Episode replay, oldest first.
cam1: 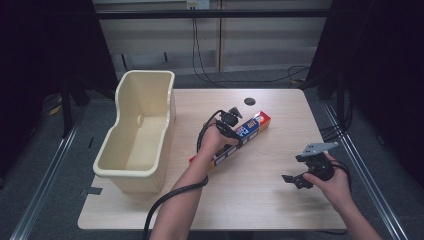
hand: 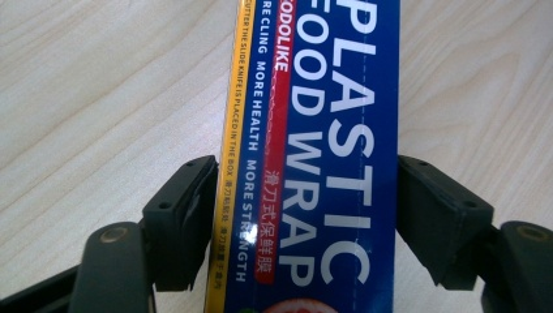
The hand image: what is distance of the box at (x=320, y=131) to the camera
around 7.1cm
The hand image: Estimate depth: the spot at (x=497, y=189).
around 14.7cm
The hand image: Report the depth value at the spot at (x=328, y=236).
around 6.7cm
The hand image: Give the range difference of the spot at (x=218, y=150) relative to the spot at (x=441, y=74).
around -2.3cm
